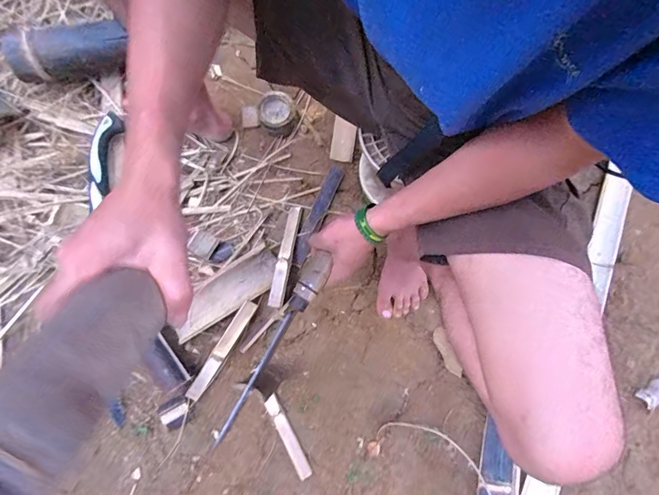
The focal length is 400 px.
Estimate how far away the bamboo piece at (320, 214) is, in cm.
80.3
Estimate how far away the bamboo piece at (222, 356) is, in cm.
74.1
